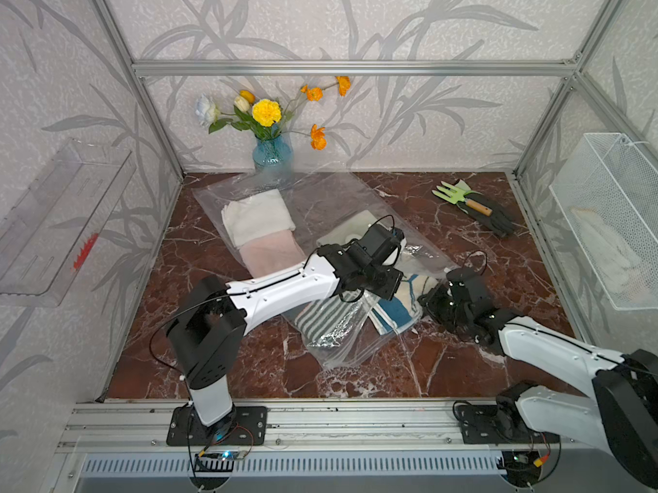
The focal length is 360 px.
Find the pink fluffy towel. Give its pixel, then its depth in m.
(273, 252), 1.006 m
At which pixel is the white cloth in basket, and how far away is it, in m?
(624, 273), 0.739 m
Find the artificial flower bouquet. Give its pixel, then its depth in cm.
(264, 118), 92.2 cm
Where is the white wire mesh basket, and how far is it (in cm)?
(655, 255), 61.0 cm
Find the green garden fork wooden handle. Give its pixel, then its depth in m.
(472, 204), 1.119 m
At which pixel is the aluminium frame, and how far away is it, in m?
(575, 74), 0.956 m
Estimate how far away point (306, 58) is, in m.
0.964
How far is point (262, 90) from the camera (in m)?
1.034
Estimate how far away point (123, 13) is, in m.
0.863
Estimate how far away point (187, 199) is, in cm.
115.9
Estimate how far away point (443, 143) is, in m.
1.191
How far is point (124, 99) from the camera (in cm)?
96.5
